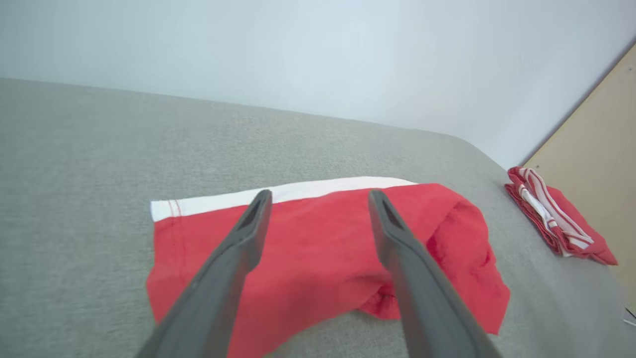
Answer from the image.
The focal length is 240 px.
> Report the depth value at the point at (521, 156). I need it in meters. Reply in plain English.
The point at (521, 156) has a depth from the camera of 1.011 meters.
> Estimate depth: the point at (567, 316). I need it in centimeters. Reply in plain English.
The point at (567, 316) sits 26.4 centimeters from the camera.
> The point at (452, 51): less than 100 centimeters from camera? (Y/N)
Y
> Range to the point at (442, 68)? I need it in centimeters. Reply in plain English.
The distance between the lens and the point at (442, 68) is 64.2 centimeters.
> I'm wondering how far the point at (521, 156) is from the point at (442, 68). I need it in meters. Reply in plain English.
Straight-line distance, the point at (442, 68) to the point at (521, 156): 0.678 meters.
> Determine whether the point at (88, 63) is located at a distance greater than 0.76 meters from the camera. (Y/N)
N
